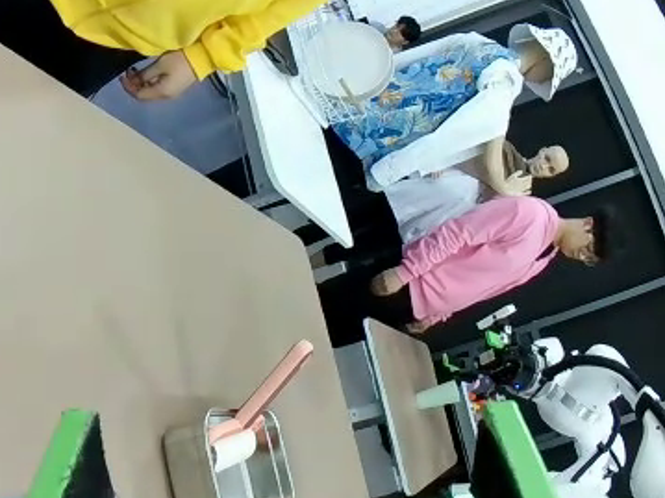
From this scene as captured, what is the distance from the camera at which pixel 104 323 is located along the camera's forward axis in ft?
1.939

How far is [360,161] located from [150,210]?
6.281 feet

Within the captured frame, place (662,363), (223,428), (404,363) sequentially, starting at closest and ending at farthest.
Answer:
1. (223,428)
2. (404,363)
3. (662,363)

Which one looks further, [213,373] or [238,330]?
[238,330]

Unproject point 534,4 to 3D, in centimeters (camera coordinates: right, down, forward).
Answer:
(136.7, -161.6, 416.3)

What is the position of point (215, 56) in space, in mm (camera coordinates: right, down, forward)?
(-163, -272, 913)

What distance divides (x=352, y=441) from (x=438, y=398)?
140.6 cm

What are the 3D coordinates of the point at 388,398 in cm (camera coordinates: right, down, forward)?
(18.2, 48.1, 212.2)

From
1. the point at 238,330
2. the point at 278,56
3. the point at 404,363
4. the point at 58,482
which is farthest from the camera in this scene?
the point at 404,363

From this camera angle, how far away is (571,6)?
4.106 metres

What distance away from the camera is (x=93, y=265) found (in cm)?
60.3

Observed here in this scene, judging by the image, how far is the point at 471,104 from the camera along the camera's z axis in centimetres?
230.5

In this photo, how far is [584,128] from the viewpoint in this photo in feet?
13.186

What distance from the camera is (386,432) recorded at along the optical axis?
2.129 metres

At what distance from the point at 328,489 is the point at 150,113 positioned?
7.102 ft

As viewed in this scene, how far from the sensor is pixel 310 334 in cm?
117.4

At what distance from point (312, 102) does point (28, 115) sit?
146.8cm

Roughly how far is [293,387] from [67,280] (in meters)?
0.516

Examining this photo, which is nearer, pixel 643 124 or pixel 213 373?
pixel 213 373

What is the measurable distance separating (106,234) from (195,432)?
21.4cm

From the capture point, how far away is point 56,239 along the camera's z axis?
55.9 centimetres

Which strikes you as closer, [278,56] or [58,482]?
[58,482]

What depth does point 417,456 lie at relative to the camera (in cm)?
223.0
